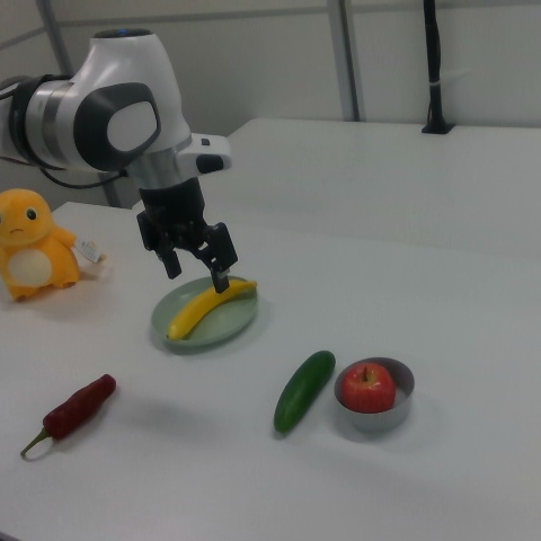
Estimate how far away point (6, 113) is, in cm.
73.7
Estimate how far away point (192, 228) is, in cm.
88.1
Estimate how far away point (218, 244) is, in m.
0.874
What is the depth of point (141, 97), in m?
0.740
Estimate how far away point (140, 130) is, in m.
0.743
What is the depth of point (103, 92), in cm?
71.3
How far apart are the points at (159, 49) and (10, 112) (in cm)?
17.4
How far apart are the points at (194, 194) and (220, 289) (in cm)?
13.7
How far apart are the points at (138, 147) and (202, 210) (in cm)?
15.9
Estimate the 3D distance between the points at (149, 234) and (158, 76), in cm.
24.9
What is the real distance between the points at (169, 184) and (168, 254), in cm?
15.8
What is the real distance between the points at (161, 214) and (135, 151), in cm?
12.7
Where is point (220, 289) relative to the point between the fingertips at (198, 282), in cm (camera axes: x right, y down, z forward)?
3.6, 0.9, -3.4
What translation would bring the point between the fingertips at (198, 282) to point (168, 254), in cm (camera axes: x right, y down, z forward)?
-4.3, -4.0, 0.1
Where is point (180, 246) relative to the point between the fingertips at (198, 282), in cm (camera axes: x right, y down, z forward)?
-1.5, -4.9, -4.4
